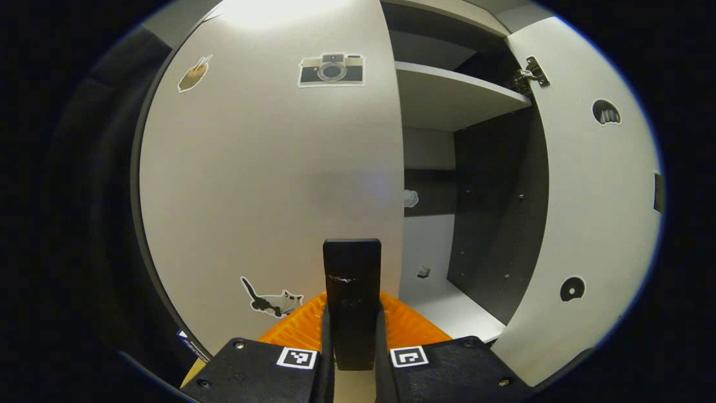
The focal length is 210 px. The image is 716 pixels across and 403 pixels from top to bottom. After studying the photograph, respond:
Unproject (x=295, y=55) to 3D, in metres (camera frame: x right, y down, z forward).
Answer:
(-0.047, -0.128, 0.116)

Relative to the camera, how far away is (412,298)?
39.6cm

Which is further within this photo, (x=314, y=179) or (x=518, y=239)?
(x=518, y=239)

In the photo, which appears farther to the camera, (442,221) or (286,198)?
(442,221)

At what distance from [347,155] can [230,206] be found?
0.286 ft

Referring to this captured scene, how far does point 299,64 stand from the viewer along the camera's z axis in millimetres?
118

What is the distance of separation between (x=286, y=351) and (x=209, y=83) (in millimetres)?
202

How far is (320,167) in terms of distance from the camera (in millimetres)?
124

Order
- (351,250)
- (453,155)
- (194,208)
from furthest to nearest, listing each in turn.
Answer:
(453,155) → (194,208) → (351,250)

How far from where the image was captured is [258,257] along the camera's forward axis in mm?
128

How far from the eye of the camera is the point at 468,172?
0.388 m

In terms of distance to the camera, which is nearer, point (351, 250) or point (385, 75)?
point (351, 250)

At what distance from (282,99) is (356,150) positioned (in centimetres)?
6.7

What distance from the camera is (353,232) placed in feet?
0.414

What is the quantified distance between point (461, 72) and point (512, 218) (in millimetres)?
330

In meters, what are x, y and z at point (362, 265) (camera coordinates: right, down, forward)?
(0.002, 0.034, 0.094)

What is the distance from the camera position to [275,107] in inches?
4.69

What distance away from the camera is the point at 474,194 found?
373mm

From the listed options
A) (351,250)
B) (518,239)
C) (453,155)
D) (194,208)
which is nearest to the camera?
(351,250)

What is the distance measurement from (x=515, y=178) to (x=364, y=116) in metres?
0.275

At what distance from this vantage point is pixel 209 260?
12.3 cm

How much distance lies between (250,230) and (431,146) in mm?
413

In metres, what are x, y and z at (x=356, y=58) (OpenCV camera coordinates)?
(0.000, -0.122, 0.122)
